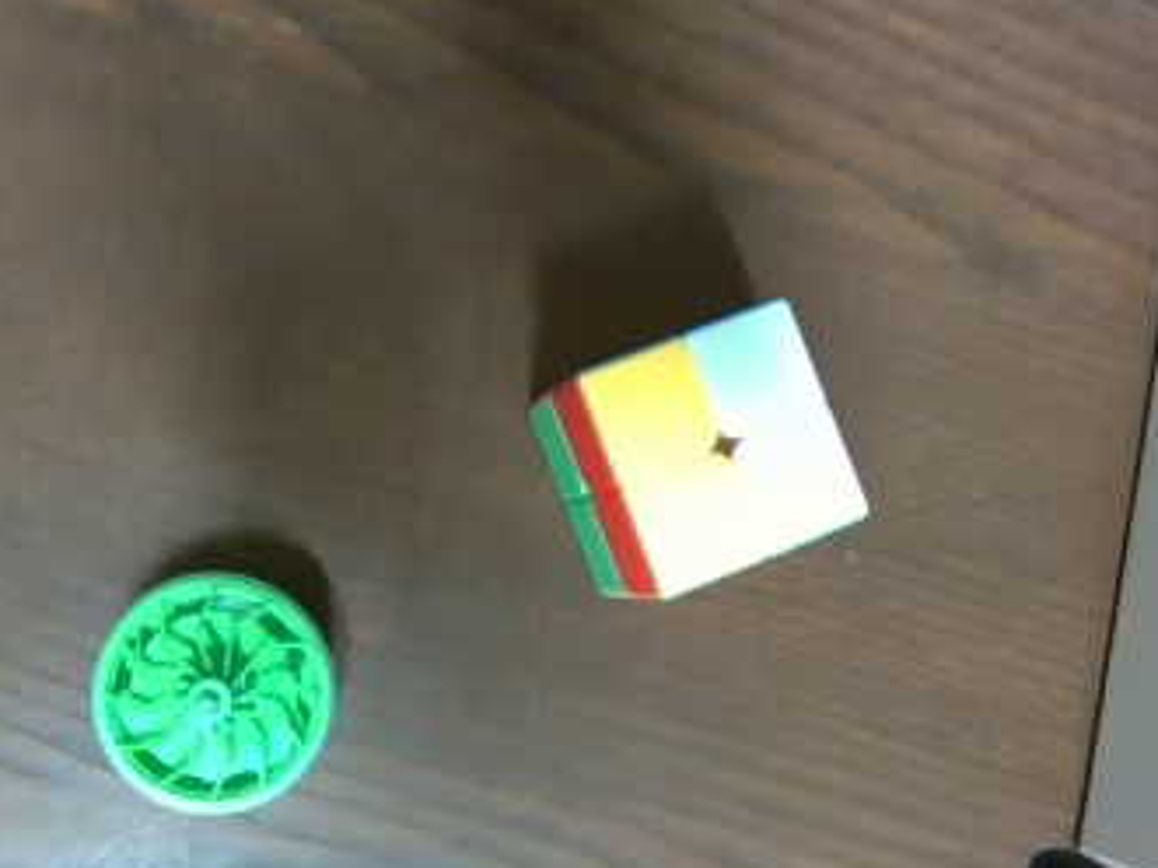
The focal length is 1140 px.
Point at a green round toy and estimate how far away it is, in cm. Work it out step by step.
Pixel: (211, 680)
Endpoints: (92, 693), (334, 693)
Apparent size = 334 - 92 = 242 px
True size ~ 5.1 cm
Distance = focal length * true size / apparent size = 1140 * 5.1 / 242 = 24.0 cm
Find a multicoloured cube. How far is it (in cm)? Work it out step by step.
Pixel: (694, 449)
Endpoints: (654, 348), (740, 567)
Apparent size = sqrt((740 - 654)**2 + (567 - 348)**2) = 235 px
True size ~ 4.8 cm
Distance = focal length * true size / apparent size = 1140 * 4.8 / 235 = 23.3 cm
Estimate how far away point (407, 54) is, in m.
0.281
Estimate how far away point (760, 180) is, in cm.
29.1
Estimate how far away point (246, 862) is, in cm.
26.7
